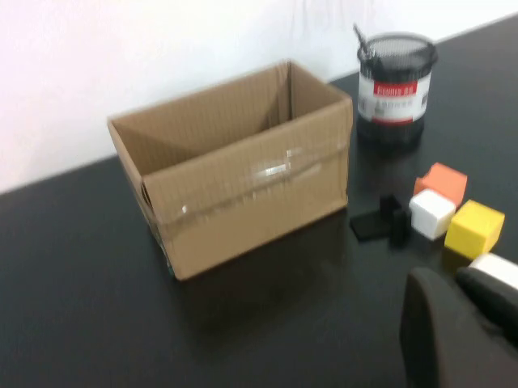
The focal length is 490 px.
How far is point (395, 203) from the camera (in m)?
0.473
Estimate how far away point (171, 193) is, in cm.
39.5
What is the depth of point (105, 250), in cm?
51.2
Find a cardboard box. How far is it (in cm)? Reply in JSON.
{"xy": [235, 163], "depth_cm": 40.5}
